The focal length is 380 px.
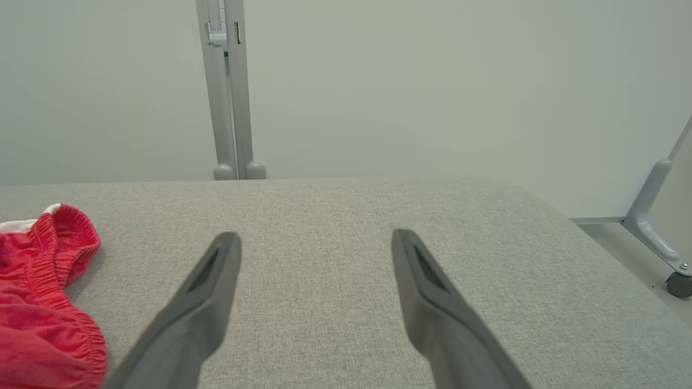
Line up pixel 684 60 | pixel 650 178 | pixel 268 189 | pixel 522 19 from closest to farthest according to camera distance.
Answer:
pixel 268 189
pixel 522 19
pixel 684 60
pixel 650 178

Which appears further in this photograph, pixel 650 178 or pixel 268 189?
pixel 650 178

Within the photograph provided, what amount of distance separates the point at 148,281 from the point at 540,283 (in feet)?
1.01

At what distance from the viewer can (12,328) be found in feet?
0.57

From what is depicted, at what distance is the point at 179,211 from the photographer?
0.36m

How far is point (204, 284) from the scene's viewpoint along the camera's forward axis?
86mm

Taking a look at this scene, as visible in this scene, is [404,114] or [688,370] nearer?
[688,370]

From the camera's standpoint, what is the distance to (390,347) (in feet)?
0.81

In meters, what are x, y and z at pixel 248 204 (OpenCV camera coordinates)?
(-0.099, 0.011, 0.380)

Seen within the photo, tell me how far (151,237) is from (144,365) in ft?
0.94

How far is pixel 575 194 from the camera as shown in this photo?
0.88 m

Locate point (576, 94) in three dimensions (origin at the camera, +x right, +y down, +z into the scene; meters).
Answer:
(0.428, -0.185, 0.761)

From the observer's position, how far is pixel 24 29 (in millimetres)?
538

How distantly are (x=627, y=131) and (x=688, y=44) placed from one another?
0.17 meters

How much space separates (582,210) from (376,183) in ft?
2.20

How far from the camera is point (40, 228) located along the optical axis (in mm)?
250

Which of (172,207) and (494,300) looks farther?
(172,207)

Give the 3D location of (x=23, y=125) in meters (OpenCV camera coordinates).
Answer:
(-0.569, -0.124, 0.605)

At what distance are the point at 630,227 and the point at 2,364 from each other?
1.09 m

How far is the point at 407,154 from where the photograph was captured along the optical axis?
2.537 ft

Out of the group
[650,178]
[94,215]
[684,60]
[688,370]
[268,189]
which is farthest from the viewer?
[650,178]

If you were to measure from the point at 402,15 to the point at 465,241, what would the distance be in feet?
1.45

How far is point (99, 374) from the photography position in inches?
7.40
